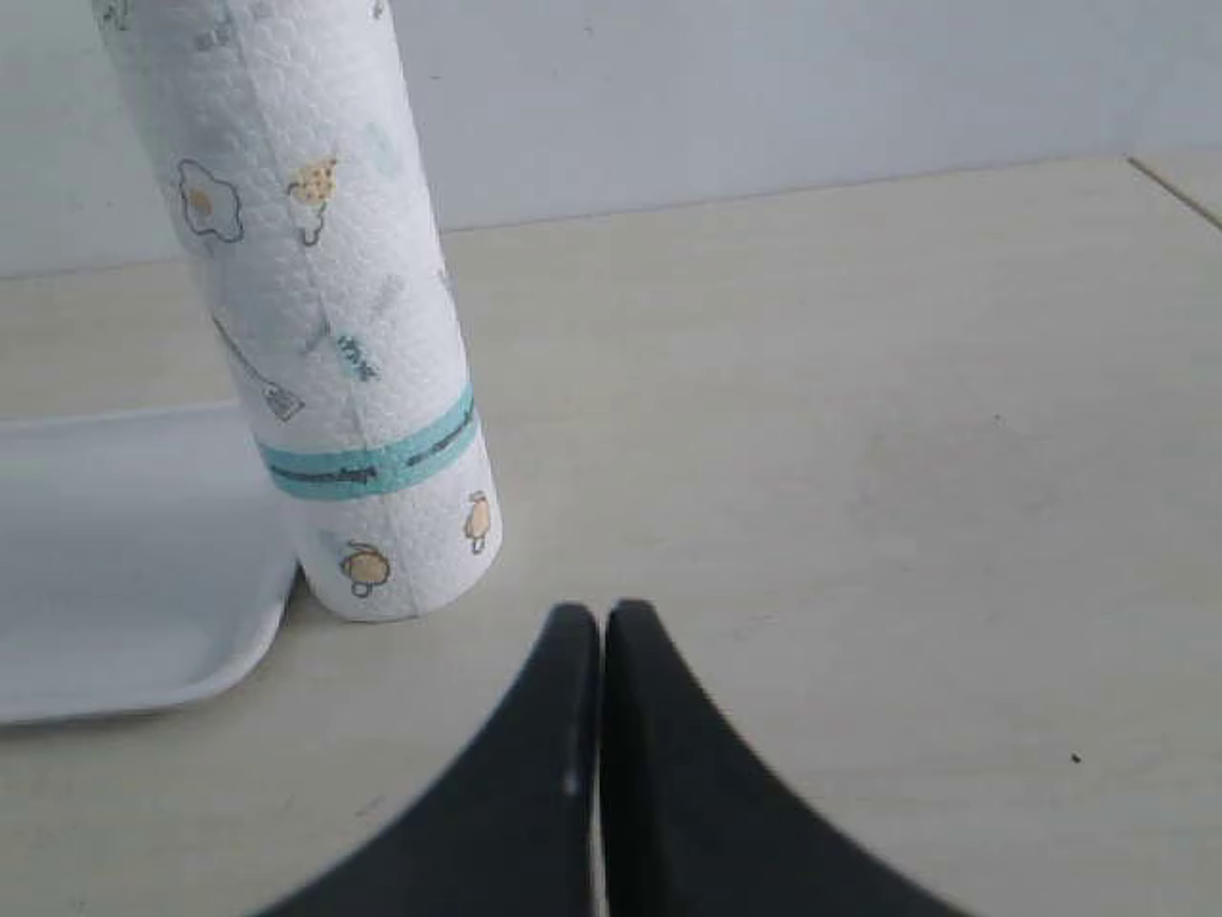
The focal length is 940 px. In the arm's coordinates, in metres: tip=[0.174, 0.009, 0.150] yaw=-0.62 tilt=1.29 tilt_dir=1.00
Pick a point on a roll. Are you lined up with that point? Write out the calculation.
Roll: at (325, 304)
Where the gripper would land, going straight down: below the picture
Gap right in the picture: about -0.094 m
Gap up in the picture: about 0.183 m
Picture right, in the arm's axes = (cos(yaw), sin(yaw)) = (cos(-0.62), sin(-0.62)) = (0.814, -0.581)
Picture up, in the arm's axes = (-sin(yaw), cos(yaw)) = (0.581, 0.814)
Move = gap right * picture right + gap up * picture up = -0.094 * (0.814, -0.581) + 0.183 * (0.581, 0.814) = (0.030, 0.204) m
Target = tip + move = (0.174, 0.009) + (0.030, 0.204) = (0.204, 0.213) m
Distance to move = sqrt(0.030^2 + 0.204^2) = 0.206 m
Lined up (within 0.02 m)? 0.206 >= 0.02, so no
